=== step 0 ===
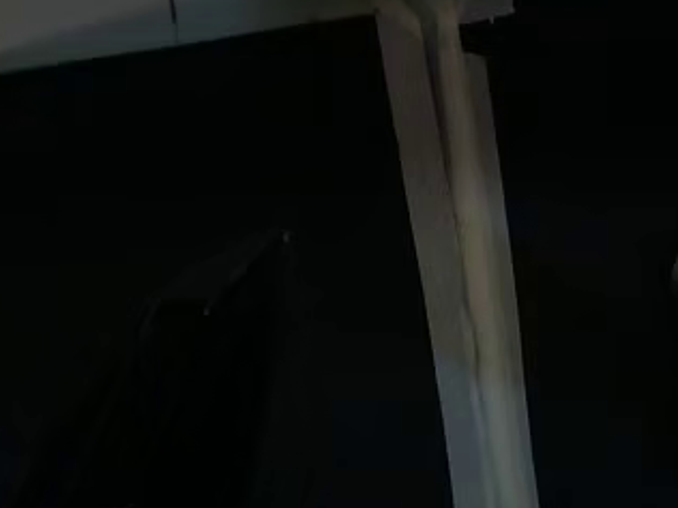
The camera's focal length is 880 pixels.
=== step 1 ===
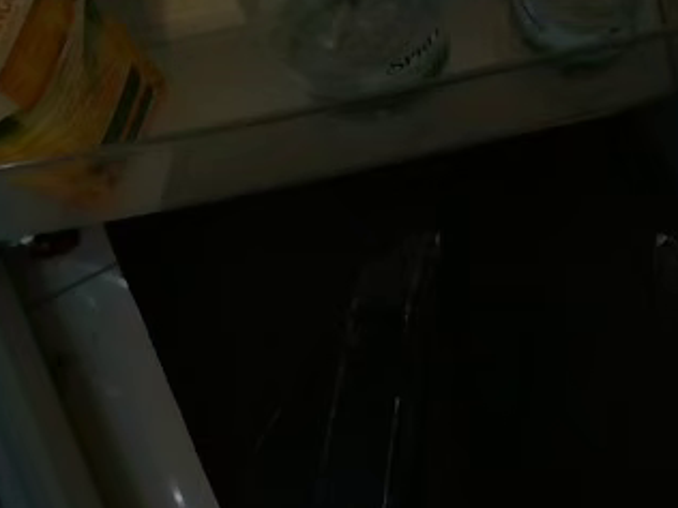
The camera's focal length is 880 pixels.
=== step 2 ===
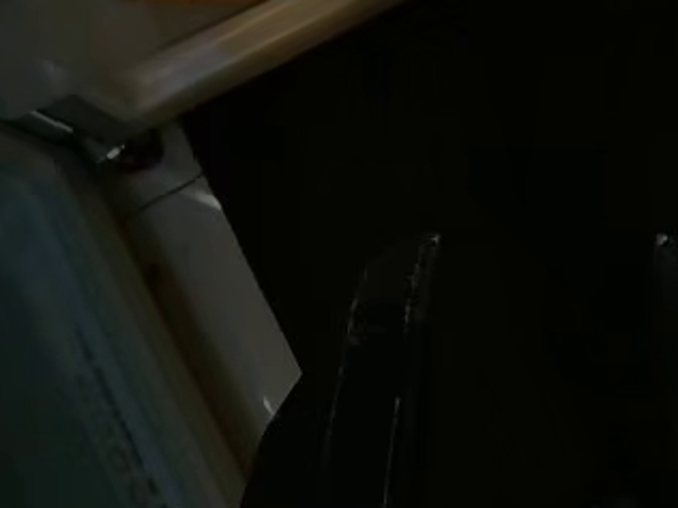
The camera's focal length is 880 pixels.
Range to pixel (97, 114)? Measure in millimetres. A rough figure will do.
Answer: 634 mm.
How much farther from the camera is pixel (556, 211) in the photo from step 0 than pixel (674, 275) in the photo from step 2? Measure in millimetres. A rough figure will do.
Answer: 508 mm.
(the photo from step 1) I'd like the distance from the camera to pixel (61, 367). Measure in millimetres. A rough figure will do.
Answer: 713 mm.
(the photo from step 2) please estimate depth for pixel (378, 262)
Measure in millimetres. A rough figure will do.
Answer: 97 mm.
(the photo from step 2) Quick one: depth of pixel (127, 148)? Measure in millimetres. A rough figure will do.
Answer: 699 mm.
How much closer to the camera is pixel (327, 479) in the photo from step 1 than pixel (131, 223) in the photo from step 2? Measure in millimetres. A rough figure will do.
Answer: 632 mm.
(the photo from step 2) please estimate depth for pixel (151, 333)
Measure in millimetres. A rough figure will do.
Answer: 647 mm.
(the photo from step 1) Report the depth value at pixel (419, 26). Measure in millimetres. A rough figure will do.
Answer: 307 mm.
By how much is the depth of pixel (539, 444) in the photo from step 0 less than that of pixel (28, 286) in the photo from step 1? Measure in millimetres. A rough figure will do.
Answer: 99 mm.
